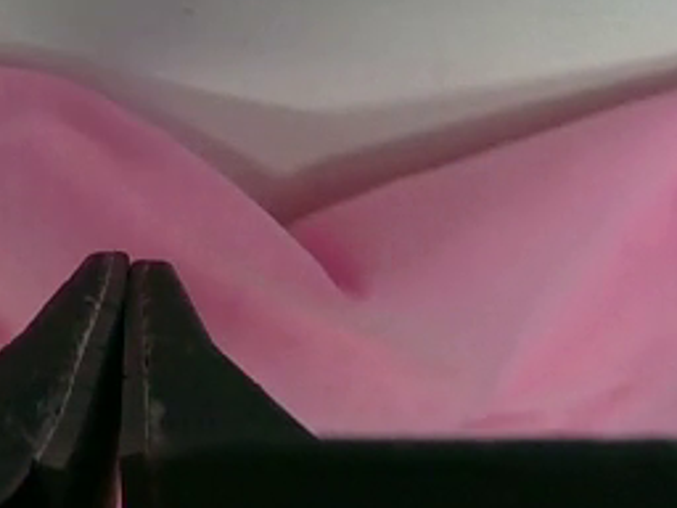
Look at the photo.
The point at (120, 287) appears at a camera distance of 12.7cm.
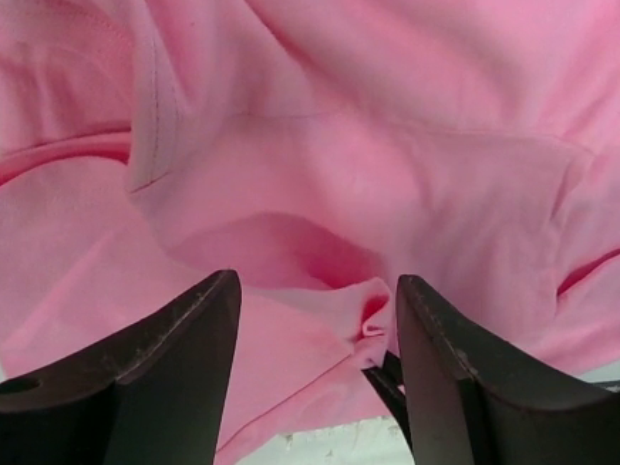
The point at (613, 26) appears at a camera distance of 21.8cm.
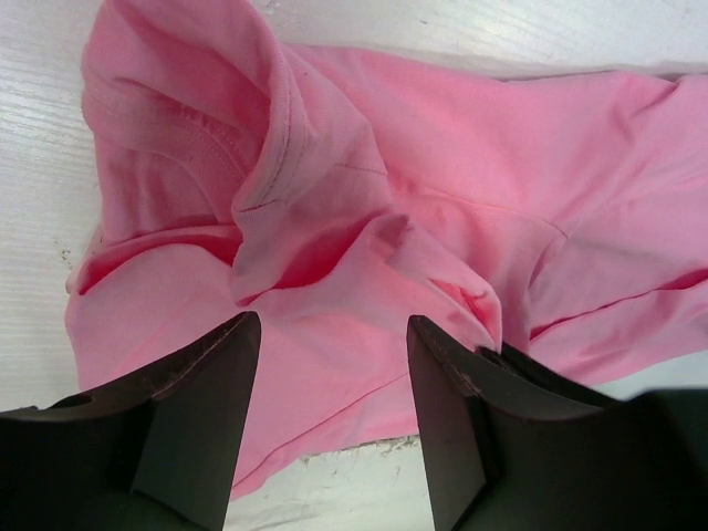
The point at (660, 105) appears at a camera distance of 22.3cm.
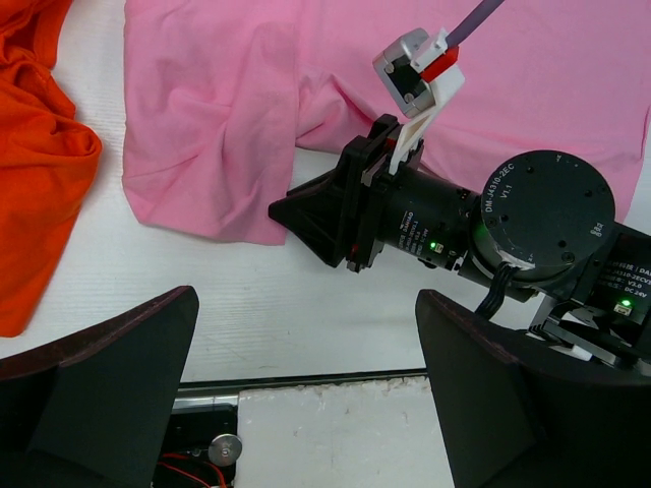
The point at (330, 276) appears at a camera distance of 37.3cm.
